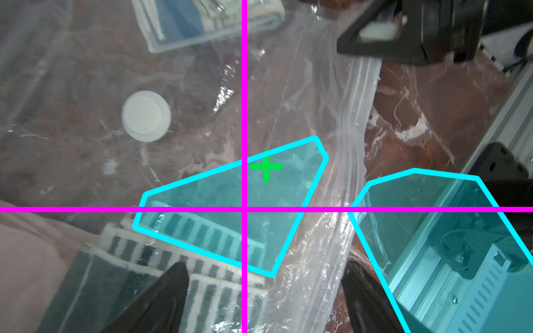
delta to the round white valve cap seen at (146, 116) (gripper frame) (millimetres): left 152, up 33, forward 176
